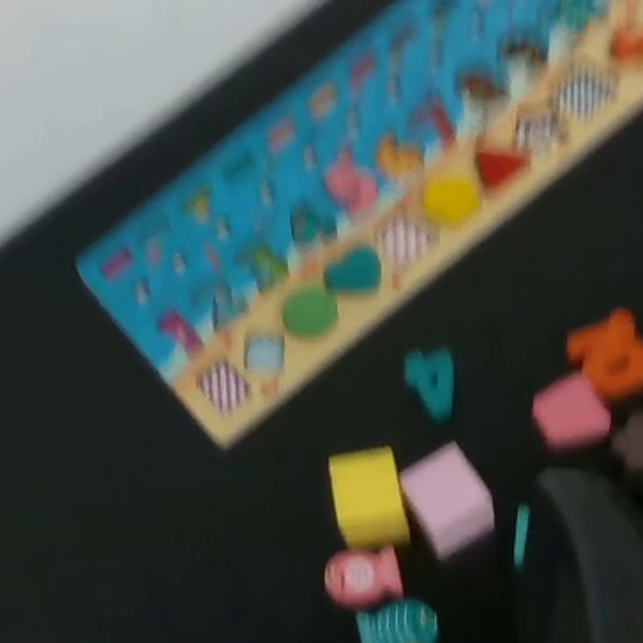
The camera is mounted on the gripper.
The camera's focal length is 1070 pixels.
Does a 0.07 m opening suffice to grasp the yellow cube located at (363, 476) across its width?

yes

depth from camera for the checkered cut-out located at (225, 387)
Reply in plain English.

Looks like 0.705 m.

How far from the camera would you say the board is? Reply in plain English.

I'd estimate 0.760 m.

